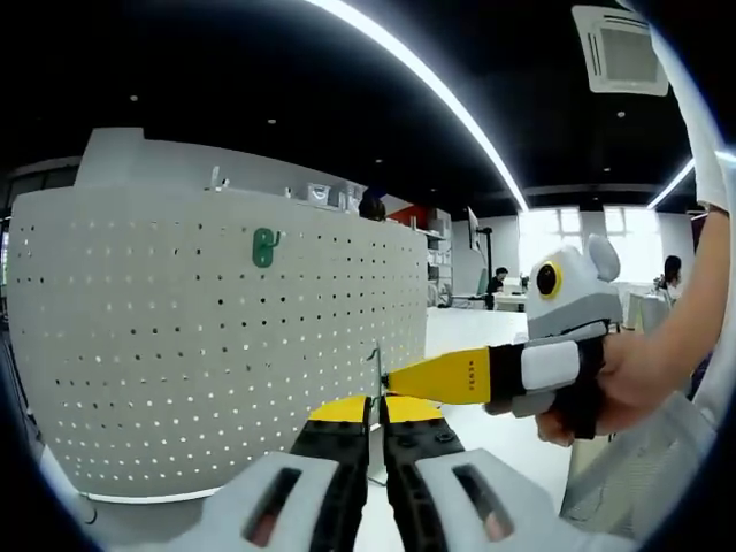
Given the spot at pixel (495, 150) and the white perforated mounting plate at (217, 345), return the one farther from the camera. spot at pixel (495, 150)
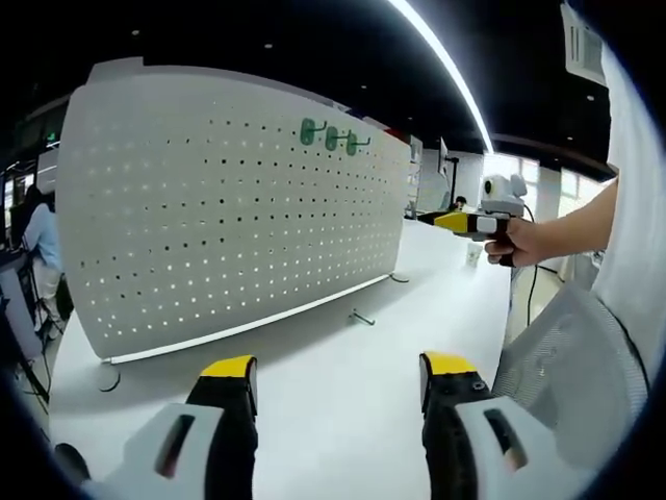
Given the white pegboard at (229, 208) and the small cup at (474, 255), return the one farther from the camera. small cup
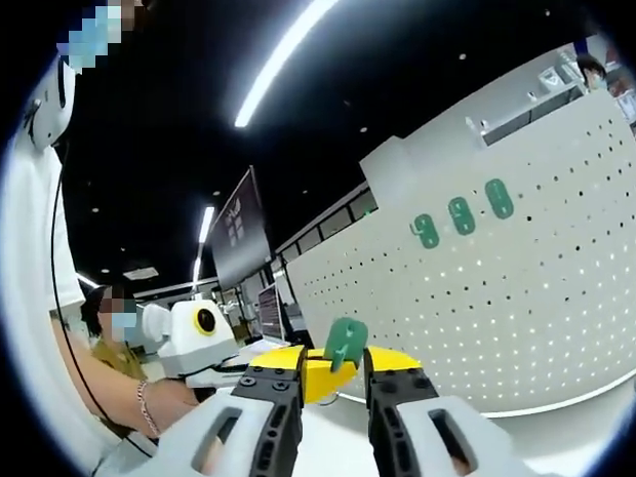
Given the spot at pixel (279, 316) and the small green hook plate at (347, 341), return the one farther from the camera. spot at pixel (279, 316)
